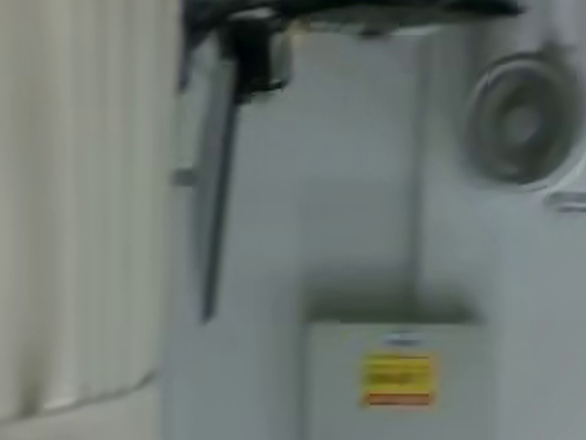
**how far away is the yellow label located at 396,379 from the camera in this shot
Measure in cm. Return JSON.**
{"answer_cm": 301}

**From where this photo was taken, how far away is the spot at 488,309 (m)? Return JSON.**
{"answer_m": 3.00}

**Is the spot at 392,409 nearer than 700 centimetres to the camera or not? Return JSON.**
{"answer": true}

